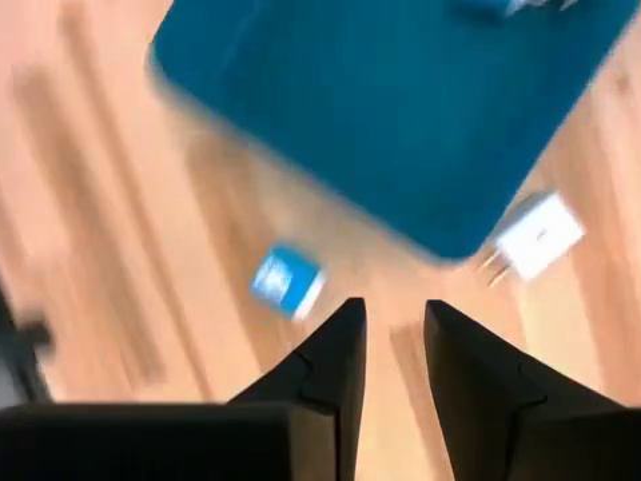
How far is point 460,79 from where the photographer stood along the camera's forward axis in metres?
0.260

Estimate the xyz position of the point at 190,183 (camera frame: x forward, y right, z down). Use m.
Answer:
(0.281, -0.081, -0.036)

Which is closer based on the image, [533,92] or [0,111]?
[533,92]

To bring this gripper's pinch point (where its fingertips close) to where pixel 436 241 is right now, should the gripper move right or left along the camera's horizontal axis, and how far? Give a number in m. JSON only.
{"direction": "right", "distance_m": 0.042}

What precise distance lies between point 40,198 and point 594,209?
355 mm

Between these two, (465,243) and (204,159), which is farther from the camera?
(204,159)

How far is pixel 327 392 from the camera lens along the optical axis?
0.062m

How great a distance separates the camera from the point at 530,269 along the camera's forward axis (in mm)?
248

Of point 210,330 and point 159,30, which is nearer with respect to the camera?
point 159,30

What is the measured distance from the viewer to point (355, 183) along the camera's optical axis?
27.2 cm

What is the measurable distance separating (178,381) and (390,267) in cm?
16.2

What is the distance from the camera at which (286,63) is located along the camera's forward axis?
0.266 meters

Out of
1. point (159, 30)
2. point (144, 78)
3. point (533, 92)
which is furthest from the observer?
point (144, 78)

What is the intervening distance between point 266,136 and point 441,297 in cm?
15.1

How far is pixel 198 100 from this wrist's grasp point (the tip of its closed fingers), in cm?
16.3

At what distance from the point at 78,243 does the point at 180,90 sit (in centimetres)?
13.9

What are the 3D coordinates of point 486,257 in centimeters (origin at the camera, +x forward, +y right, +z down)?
(27.4, 10.8, 1.1)

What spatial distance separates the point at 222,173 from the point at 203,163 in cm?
1.3

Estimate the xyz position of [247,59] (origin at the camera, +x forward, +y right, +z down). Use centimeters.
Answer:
(26.7, -4.3, -11.0)

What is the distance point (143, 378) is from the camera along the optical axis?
0.986 ft

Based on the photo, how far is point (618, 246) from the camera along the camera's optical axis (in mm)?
269

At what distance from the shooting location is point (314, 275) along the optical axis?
267mm

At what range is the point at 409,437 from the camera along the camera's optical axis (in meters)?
0.294

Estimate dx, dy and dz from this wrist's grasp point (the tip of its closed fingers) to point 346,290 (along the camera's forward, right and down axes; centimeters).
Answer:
(17.5, -0.2, 1.4)

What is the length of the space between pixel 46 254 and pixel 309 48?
21.3 cm

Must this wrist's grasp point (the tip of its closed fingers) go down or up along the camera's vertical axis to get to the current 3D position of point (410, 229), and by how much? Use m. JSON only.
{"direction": "up", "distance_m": 0.026}

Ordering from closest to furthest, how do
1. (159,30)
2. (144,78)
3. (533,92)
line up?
(159,30) → (533,92) → (144,78)
